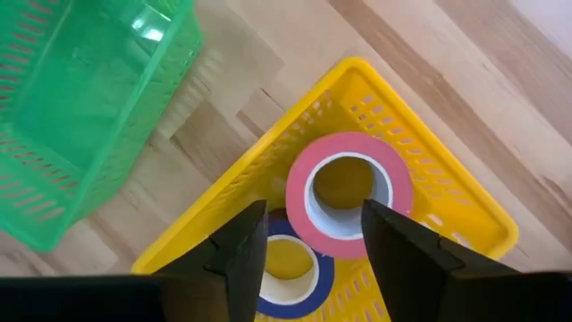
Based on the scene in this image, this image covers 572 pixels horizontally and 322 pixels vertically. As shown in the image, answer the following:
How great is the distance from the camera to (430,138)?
0.126m

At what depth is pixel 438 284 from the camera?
0.061 metres

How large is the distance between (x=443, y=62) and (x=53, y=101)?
256 mm

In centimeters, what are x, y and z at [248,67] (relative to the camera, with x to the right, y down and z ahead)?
(-2.6, -6.1, 18.4)

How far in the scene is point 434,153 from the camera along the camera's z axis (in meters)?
0.129

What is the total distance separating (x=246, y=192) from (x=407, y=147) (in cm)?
10.1

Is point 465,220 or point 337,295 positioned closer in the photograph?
point 465,220

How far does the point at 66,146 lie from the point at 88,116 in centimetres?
2.6

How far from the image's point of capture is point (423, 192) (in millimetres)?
180

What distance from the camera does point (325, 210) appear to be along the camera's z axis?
0.171 m

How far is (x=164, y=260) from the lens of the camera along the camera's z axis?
0.151 metres

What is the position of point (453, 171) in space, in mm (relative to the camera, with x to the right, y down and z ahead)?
(73, 4, 128)

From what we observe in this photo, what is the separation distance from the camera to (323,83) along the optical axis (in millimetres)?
127

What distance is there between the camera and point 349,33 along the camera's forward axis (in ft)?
0.584

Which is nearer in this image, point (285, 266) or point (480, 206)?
point (480, 206)

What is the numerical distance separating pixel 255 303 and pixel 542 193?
0.196 m

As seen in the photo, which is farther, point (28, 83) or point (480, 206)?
point (28, 83)
